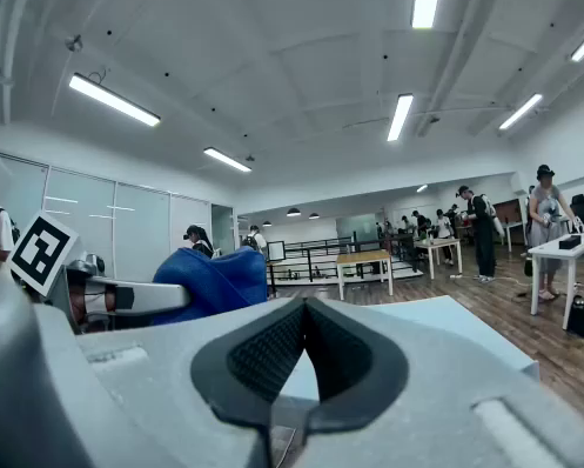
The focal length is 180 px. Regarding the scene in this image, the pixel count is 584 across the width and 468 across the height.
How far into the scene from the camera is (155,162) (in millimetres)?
2858

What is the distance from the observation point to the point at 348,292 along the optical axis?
3491 millimetres

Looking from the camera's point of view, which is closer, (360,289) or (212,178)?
(360,289)

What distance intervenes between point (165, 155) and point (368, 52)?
4095mm

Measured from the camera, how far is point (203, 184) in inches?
156.59

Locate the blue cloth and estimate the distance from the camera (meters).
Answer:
(212, 278), 0.207 meters

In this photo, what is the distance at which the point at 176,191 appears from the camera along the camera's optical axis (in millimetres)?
3304

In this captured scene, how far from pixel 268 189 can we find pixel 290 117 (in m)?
2.071

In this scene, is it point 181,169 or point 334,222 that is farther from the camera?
point 334,222

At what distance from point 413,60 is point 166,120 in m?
4.338

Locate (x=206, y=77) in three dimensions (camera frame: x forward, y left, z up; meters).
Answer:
(1.928, 1.357, 2.292)

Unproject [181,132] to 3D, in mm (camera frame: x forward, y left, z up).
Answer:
(2962, 2305, 1991)

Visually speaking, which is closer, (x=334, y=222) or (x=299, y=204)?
(x=299, y=204)

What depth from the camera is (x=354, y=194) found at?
4.005 m

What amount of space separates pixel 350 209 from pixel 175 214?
5087 millimetres

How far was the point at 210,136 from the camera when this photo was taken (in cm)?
333.2

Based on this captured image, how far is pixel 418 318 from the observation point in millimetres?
794

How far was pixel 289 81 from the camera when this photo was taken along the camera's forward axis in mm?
2232
